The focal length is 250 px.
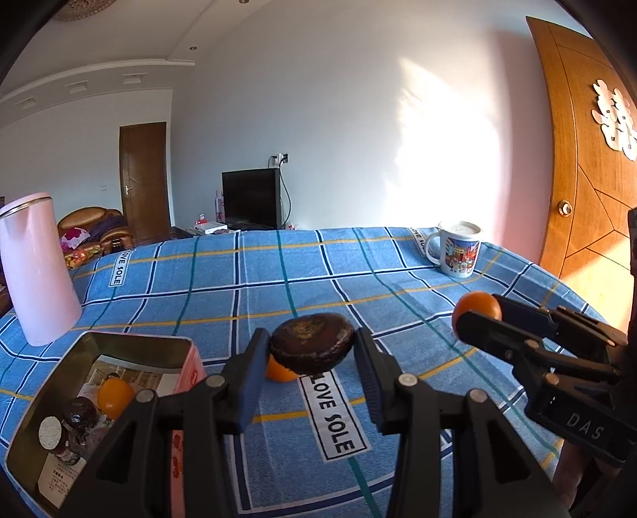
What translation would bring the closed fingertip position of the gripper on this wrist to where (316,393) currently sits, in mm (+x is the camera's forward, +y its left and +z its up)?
(64, -4, -71)

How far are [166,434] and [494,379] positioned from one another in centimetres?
27.1

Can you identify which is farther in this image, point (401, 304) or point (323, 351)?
point (401, 304)

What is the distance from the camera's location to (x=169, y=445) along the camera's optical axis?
2.23 inches

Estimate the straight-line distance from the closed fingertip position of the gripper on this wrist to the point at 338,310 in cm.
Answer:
19.3

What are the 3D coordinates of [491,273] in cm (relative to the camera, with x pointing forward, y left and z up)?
(39.2, -36.2, -0.2)

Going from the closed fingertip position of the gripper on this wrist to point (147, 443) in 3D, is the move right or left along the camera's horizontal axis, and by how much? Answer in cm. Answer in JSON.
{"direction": "left", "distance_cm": 4.5}

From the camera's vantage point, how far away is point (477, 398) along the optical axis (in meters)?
0.060

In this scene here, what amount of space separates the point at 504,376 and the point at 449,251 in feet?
0.933

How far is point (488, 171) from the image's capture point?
2.707ft

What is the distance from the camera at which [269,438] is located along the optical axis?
0.147 meters

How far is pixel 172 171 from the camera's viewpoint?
3.421 metres

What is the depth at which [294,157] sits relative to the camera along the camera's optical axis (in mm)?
1591

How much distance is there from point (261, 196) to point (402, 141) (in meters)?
1.036

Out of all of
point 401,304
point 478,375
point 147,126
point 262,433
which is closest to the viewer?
point 262,433

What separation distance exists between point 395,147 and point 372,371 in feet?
4.269

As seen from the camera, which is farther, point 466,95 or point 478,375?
point 466,95

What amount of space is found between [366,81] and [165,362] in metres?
1.514

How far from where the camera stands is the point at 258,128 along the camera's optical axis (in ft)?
5.723

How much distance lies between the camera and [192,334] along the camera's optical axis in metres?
0.260

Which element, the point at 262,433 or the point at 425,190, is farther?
the point at 425,190

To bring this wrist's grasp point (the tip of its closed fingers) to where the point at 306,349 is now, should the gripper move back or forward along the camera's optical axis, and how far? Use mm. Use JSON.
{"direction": "back", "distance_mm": 24}

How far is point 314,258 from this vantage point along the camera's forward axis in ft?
1.419

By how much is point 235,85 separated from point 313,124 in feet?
3.957

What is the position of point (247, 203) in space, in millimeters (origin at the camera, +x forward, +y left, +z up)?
(1821, 507, 549)

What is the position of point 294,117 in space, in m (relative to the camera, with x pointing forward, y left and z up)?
(1.471, 0.120, 1.099)

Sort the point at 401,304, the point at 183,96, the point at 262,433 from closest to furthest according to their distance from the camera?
the point at 262,433, the point at 401,304, the point at 183,96
